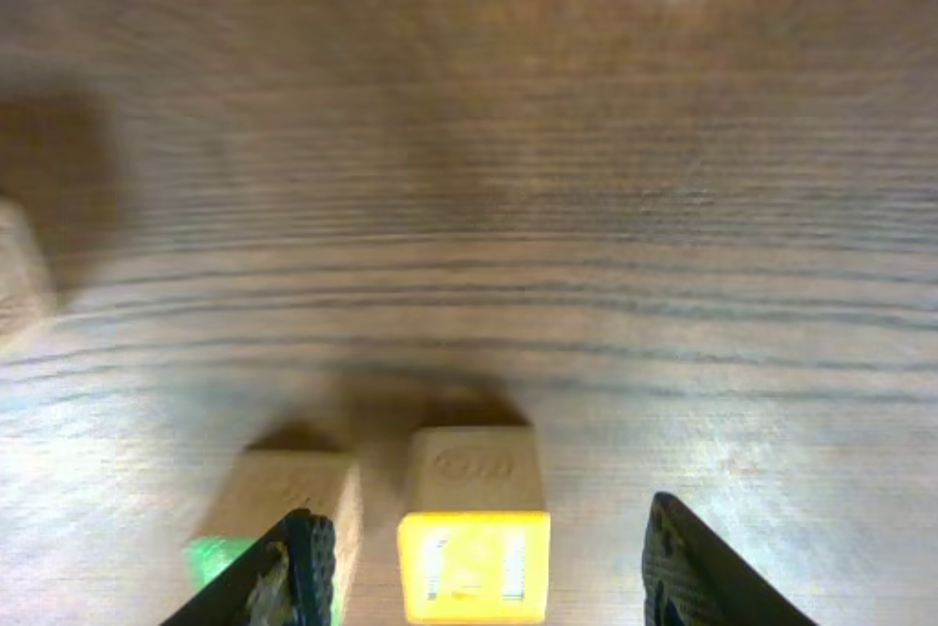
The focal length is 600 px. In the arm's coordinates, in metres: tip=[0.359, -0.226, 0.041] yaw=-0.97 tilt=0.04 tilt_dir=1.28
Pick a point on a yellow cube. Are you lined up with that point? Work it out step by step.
Yellow cube: at (476, 524)
Where the gripper would land: (469, 377)
Offset right in the image ≈ 0.003 m
Offset up in the image ≈ -0.018 m
Image right, in the arm's axes = (cos(yaw), sin(yaw)) = (cos(-0.97), sin(-0.97)) = (0.565, -0.825)
Image up, in the arm's axes = (-sin(yaw), cos(yaw)) = (0.825, 0.565)
Move = offset right × image right + offset up × image up = 0.003 × (0.565, -0.825) + (-0.018) × (0.825, 0.565) = (-0.013, -0.013) m
Goal = tip + move = (0.359, -0.226) + (-0.013, -0.013) = (0.346, -0.239) m
Distance to move = √((-0.013)² + (-0.013)²) = 0.018 m
Lined up (within 0.02 m)? 0.018 < 0.02, so yes
